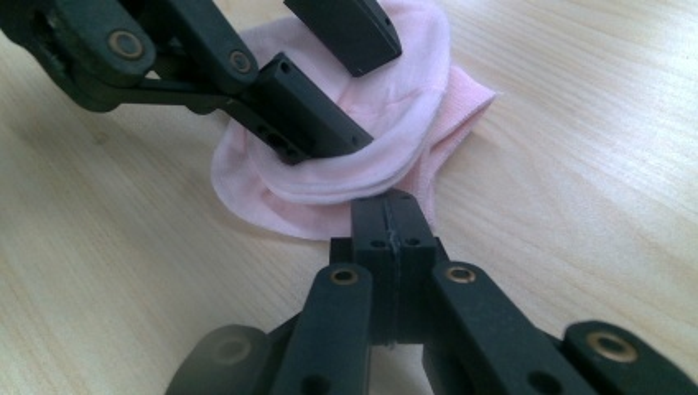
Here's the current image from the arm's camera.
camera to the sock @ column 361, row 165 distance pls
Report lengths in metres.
Approximately 0.090 metres.
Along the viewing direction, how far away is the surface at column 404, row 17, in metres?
That's 0.127 metres.
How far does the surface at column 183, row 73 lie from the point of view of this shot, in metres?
It's 0.078 metres away.
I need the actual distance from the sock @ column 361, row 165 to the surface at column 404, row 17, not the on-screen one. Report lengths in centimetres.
Around 6.9 centimetres, point to point.
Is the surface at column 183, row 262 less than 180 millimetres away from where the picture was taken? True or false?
true
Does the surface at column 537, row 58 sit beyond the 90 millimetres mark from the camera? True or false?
true
